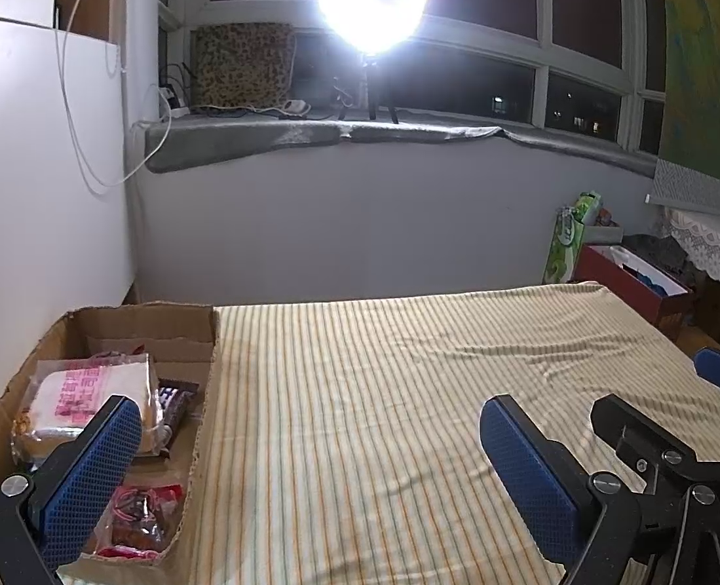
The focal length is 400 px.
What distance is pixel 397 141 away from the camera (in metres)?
0.840

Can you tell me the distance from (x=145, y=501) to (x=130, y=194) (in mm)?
714

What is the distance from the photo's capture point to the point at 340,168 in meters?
0.836

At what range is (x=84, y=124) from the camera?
49.2 centimetres

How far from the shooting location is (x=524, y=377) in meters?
0.395

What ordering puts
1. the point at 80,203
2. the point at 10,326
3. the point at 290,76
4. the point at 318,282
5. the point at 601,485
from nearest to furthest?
1. the point at 601,485
2. the point at 10,326
3. the point at 80,203
4. the point at 318,282
5. the point at 290,76

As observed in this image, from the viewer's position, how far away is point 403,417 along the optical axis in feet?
1.114

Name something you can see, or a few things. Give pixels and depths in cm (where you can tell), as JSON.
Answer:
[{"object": "cardboard box", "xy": [192, 509]}, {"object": "snacks", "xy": [90, 403]}, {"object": "striped bed", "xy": [384, 435], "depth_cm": 31.9}]

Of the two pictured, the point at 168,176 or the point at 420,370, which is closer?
the point at 420,370

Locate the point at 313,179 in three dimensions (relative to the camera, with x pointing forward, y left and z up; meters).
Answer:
(0.834, 0.096, 0.241)

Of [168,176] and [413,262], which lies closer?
[168,176]

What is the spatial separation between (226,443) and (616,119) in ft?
7.852

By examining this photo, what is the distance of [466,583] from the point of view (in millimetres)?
200

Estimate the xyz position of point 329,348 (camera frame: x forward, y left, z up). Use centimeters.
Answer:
(42.0, 3.1, -5.8)

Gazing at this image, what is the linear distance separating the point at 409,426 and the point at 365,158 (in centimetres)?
65.0

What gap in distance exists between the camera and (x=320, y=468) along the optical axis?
282mm

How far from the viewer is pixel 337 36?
51.15 inches

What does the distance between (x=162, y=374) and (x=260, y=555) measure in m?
0.208
